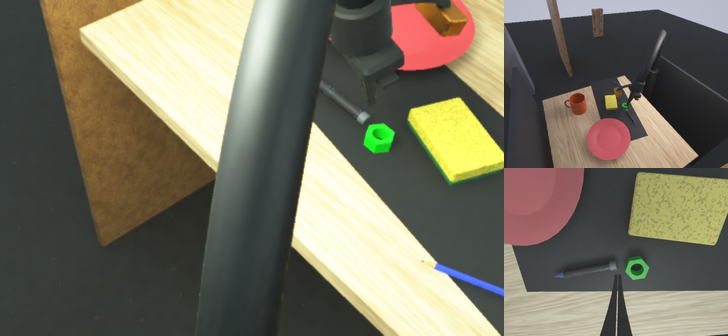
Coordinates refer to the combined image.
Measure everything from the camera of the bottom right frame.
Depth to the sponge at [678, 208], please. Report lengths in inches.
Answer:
4.5 inches
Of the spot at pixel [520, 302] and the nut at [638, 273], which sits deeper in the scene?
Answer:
The spot at pixel [520, 302]
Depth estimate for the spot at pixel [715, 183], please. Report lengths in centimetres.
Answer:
10.5 centimetres
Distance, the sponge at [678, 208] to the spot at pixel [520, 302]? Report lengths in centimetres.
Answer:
34.4 centimetres
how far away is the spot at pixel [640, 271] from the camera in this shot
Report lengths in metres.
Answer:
0.156 metres
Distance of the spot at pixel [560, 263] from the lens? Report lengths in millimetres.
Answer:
174 millimetres
